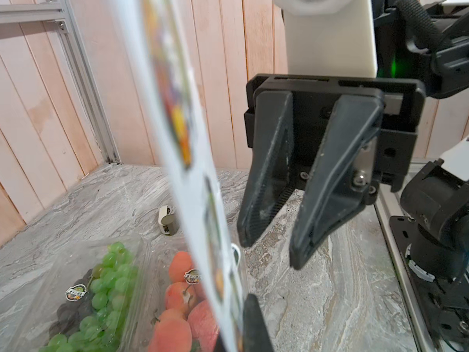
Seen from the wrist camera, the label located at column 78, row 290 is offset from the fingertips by 0.206 m left.
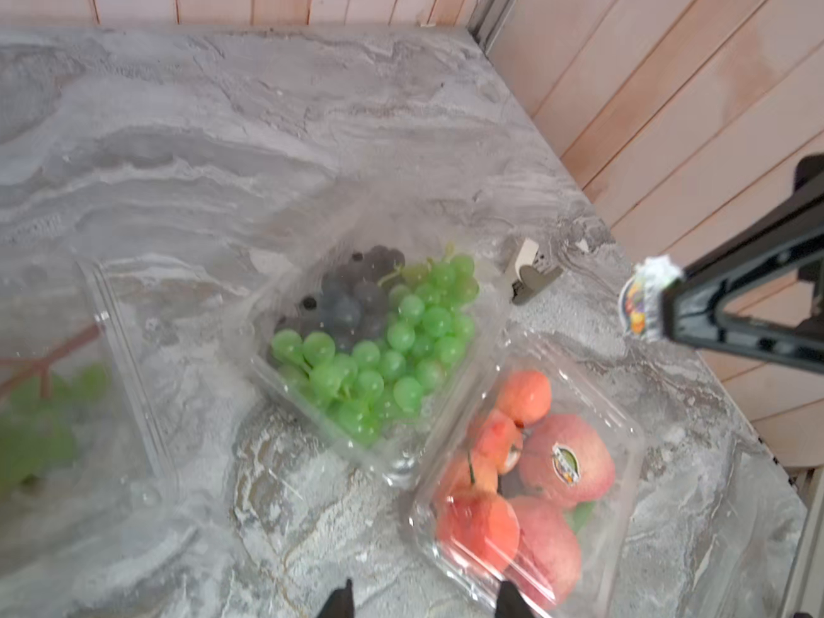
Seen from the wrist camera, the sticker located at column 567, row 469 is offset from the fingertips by 0.088 m right.
